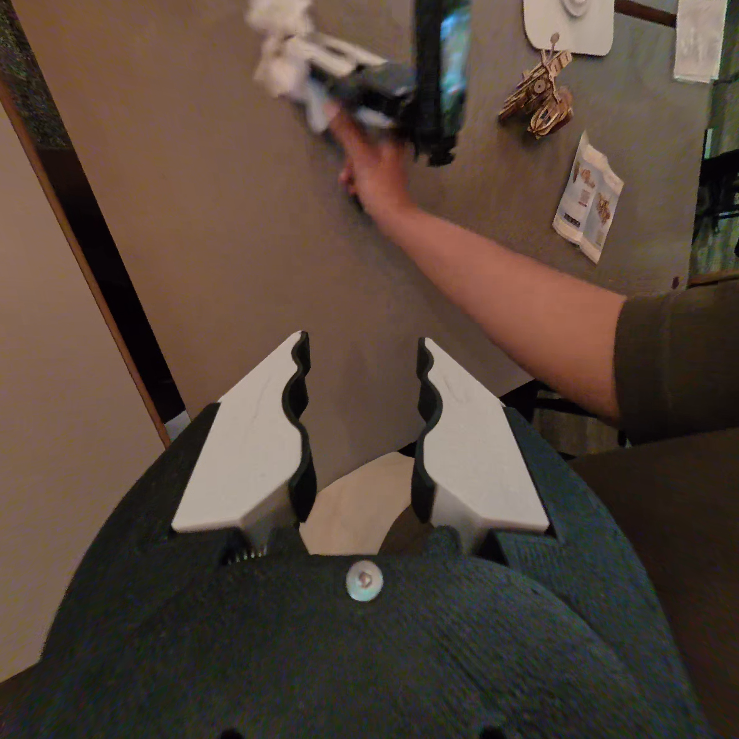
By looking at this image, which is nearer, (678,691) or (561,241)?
(678,691)

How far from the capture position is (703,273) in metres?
2.595

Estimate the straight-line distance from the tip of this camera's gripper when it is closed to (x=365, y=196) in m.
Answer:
0.216

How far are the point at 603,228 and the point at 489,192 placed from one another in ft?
1.071

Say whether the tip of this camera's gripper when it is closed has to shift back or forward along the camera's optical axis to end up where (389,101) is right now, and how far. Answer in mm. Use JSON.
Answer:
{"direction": "forward", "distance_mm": 90}

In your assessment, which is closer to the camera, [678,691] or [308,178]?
[678,691]

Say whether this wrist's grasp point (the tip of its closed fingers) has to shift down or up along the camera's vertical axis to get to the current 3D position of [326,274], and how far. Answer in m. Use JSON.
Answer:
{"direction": "up", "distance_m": 0.098}

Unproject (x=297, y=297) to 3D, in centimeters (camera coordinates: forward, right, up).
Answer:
(35.5, -8.3, 8.2)

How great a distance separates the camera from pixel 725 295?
0.207 meters

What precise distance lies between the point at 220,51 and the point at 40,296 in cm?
26.4

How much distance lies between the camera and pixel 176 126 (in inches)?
10.90

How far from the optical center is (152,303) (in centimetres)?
29.1

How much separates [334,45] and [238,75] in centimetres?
9.3

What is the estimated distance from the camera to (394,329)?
1.398 ft

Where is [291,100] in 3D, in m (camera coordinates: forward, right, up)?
(0.316, -0.080, 0.274)

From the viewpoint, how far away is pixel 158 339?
299mm

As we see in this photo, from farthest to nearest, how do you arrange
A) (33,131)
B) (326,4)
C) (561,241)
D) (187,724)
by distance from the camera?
(561,241) > (326,4) > (33,131) > (187,724)

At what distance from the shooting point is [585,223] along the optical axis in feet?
1.914

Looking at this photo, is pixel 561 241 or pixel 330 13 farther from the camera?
pixel 561 241

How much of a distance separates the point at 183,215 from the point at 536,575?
36.1 centimetres

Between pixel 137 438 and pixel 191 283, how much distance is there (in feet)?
0.501

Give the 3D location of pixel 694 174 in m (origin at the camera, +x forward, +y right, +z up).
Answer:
(0.762, 0.799, 0.479)

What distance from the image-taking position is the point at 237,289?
32.4cm

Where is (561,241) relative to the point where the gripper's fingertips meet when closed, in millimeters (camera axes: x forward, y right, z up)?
(411, 350, 219)

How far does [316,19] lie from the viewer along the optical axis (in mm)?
313

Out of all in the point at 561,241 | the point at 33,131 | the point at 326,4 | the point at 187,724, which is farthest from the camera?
the point at 561,241

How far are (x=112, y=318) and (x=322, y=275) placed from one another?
0.205 m
